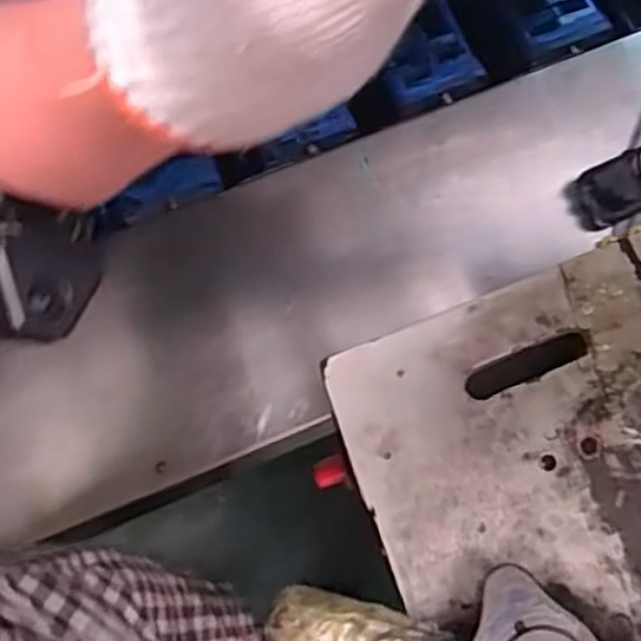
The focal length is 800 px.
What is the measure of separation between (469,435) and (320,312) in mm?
235

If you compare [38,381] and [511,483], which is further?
[38,381]

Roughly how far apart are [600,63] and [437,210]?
21.3cm

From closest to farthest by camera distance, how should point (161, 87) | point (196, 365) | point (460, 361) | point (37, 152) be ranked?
point (161, 87), point (37, 152), point (460, 361), point (196, 365)

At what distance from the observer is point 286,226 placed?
0.711 m

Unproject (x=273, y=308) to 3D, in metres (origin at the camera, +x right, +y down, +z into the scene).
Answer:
(-0.037, -0.013, 0.690)

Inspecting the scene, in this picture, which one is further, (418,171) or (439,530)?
(418,171)

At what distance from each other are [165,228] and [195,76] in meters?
0.580

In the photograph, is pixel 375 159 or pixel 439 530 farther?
pixel 375 159

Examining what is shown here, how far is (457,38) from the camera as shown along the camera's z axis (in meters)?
0.763

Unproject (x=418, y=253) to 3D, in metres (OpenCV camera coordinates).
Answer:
(0.084, -0.058, 0.677)

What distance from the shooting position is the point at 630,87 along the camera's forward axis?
0.676 metres

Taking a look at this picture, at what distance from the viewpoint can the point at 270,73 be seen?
0.455ft

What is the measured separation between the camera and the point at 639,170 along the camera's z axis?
25.26 inches

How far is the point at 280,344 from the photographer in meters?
0.679

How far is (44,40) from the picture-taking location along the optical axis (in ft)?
0.658

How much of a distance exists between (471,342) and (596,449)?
9.6 centimetres

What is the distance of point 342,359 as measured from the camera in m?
0.501

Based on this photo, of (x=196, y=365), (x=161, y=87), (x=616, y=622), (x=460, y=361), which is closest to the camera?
(x=161, y=87)

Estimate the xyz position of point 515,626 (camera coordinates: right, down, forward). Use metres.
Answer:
(0.090, 0.137, 0.377)

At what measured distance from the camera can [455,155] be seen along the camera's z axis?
2.305 feet

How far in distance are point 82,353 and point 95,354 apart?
0.011 m

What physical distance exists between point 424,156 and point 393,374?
0.283 metres
